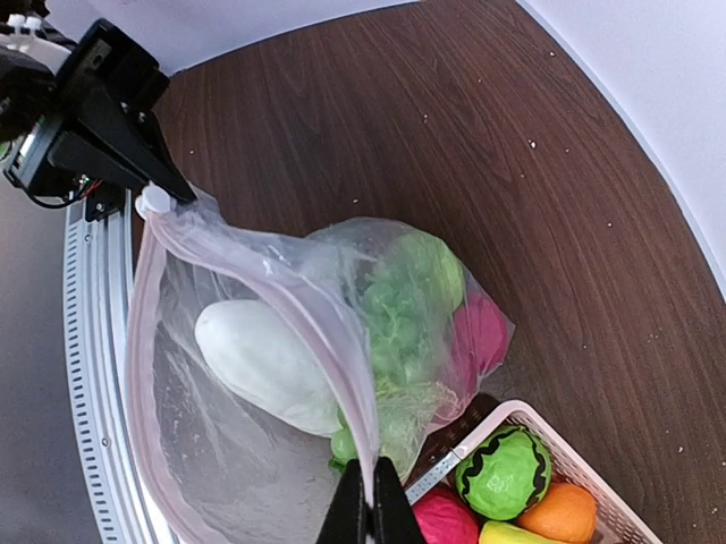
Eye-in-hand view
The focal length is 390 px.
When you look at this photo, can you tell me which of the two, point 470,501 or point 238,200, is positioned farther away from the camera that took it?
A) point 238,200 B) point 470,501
A
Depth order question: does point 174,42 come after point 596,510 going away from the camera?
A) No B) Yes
B
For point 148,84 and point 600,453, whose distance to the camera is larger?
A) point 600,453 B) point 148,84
A
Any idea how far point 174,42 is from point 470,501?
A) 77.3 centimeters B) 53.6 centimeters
A
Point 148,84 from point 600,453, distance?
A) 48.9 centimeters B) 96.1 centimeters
A
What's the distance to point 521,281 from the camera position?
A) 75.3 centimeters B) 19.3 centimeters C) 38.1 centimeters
C
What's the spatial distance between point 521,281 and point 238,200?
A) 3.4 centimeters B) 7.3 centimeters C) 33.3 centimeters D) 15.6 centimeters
C
